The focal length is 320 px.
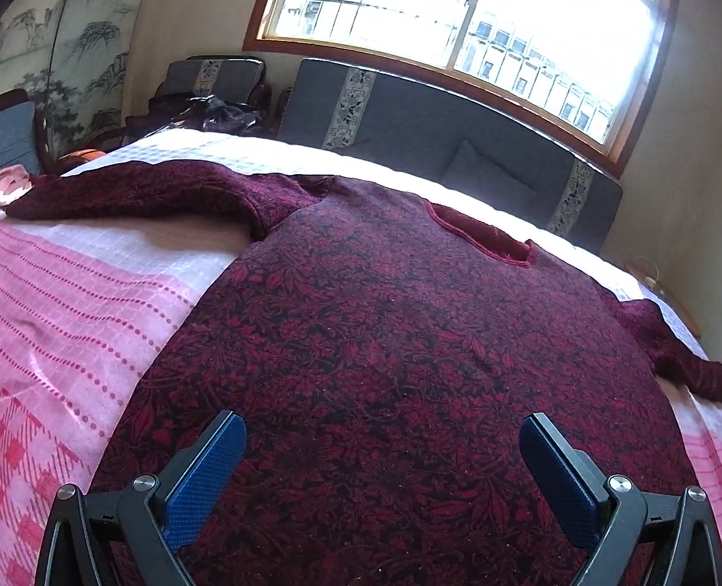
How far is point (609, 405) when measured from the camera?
0.617 feet

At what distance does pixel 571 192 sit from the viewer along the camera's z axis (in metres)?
1.128

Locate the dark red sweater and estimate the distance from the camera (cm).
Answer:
[406,357], 17.6 cm

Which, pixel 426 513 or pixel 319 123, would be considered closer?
pixel 426 513

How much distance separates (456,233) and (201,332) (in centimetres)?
28.2

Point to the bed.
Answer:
(63, 331)

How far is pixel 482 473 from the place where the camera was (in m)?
0.125

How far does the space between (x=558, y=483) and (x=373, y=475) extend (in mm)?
76

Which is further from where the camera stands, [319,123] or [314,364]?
[319,123]

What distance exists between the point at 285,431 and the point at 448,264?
0.217 m

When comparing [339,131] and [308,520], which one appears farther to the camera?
[339,131]

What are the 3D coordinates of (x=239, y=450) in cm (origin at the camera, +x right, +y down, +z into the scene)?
(-4.4, 5.5, 10.0)

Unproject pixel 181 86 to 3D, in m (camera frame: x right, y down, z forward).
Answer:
(-0.864, -1.000, 1.135)

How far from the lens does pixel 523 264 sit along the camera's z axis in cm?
35.5

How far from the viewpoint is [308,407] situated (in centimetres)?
13.8

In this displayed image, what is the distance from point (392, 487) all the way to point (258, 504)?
55 millimetres

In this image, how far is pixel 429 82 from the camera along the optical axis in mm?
1182

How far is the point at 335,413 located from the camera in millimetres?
138

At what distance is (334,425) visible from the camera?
13.3cm
